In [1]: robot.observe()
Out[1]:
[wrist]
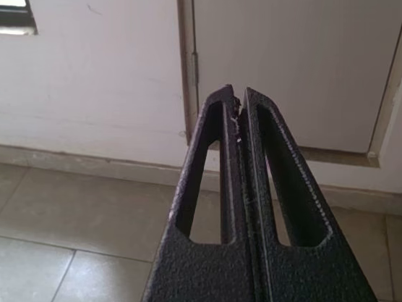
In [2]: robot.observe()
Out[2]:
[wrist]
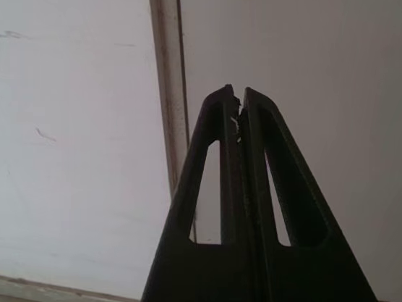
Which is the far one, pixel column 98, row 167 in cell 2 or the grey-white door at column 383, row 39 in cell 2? Probably pixel column 98, row 167 in cell 2.
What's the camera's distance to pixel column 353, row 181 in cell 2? Close to 0.80 meters.
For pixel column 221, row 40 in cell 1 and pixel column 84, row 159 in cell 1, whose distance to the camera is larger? Pixel column 84, row 159 in cell 1 is deeper.
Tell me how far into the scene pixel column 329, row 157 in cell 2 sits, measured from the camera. Close to 0.78 meters.
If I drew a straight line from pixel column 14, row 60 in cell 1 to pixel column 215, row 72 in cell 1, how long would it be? ~0.58 meters
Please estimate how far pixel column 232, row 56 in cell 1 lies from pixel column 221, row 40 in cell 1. About 0.05 meters.
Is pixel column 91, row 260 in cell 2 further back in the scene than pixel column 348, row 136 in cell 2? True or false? true
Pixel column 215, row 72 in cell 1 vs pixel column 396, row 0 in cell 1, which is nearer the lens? Pixel column 396, row 0 in cell 1 is nearer the lens.
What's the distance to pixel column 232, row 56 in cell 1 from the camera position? About 1.22 meters from the camera.
